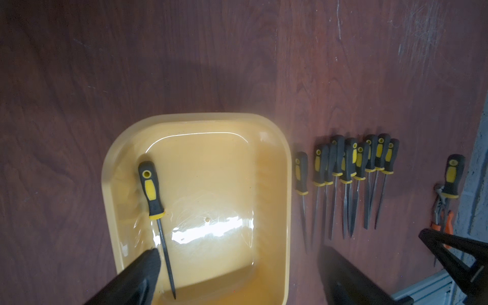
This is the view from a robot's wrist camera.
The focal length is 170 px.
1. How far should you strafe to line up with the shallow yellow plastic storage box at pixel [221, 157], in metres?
Looks like 0.025 metres left.
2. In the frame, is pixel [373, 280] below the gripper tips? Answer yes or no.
Yes.
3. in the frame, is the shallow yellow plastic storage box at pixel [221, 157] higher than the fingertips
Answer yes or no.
Yes.
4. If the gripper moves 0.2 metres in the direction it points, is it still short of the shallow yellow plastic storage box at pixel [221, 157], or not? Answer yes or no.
No.
